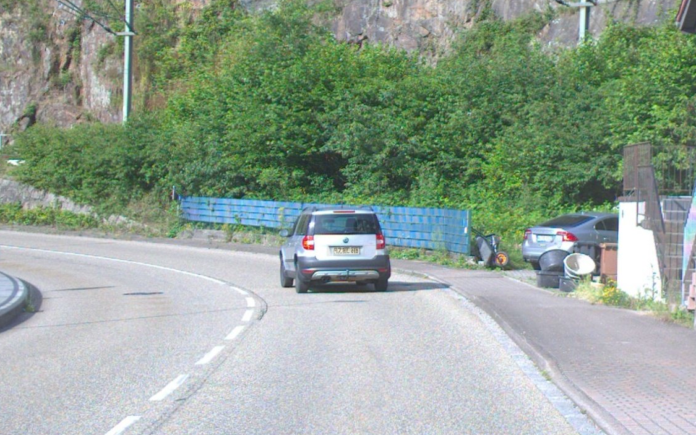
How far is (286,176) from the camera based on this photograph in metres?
65.4

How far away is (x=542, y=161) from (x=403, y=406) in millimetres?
42396

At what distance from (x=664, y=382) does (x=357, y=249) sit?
66.7ft

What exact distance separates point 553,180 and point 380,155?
22.0 feet

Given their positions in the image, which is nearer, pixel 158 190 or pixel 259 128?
pixel 259 128

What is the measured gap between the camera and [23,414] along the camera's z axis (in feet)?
56.7

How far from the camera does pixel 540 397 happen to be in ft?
62.2

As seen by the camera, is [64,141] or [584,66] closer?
[584,66]

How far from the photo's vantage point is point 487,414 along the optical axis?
17102 mm

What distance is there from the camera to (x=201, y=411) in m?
17.3

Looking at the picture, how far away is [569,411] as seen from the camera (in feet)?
57.7

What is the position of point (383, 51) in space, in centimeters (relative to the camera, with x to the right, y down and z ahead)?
(109, -512, 6597)

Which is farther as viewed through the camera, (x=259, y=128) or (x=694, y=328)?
(x=259, y=128)

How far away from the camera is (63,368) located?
22387 millimetres

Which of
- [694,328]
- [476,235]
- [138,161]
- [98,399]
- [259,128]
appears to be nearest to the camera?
[98,399]

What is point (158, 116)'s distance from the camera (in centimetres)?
7532

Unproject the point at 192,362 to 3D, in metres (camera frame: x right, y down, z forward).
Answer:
(-1.69, 1.57, 23.12)

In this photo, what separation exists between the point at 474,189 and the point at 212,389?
4216 cm

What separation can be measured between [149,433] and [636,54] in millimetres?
47169

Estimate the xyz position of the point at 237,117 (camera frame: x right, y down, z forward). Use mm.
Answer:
(-3582, -3241, 69247)

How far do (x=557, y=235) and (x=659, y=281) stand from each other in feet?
42.4

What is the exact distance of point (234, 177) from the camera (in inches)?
2711

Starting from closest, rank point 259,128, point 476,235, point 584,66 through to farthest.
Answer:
point 476,235 → point 584,66 → point 259,128
